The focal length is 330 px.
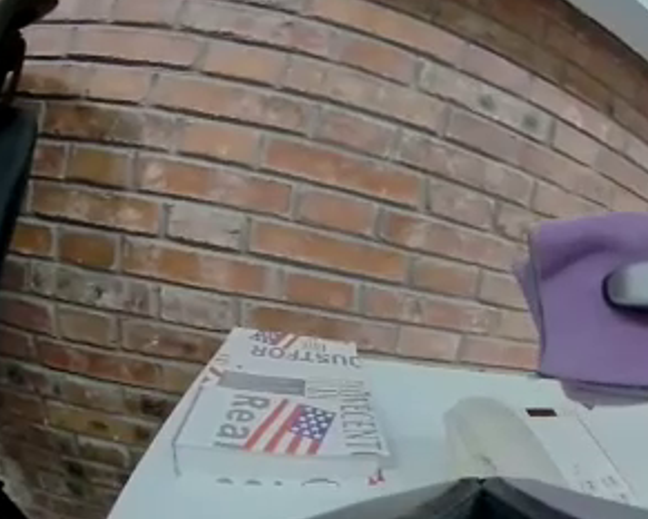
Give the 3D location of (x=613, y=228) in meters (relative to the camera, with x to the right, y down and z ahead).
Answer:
(0.163, -0.026, 0.148)

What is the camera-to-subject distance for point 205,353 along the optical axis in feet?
1.789

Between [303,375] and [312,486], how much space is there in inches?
5.53

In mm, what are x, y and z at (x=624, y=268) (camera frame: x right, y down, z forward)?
(165, -1, 139)

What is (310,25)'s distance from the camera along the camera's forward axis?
1.590 ft

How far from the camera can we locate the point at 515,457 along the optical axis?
17.6 cm

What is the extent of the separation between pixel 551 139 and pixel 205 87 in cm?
54.8

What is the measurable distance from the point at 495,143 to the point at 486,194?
0.286ft

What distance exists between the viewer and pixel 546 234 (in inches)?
6.53

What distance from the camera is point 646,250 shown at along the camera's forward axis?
0.137m

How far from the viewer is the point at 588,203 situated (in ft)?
1.625

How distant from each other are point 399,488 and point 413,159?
439mm

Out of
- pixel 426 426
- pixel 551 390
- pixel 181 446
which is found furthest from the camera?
pixel 551 390

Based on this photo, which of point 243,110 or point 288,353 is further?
point 243,110

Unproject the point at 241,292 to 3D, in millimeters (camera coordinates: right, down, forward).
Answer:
(-123, 47, 533)

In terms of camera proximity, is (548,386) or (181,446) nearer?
(181,446)

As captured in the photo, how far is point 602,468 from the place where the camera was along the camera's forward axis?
0.617 ft

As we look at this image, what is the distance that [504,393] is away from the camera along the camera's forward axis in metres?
0.455

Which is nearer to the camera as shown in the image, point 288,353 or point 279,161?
point 288,353

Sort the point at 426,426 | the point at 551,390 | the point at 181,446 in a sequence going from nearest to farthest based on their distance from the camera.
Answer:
the point at 181,446
the point at 426,426
the point at 551,390

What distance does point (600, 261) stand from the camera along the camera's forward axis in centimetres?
15.2

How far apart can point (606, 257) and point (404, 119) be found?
405 millimetres

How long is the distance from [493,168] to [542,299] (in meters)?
0.396
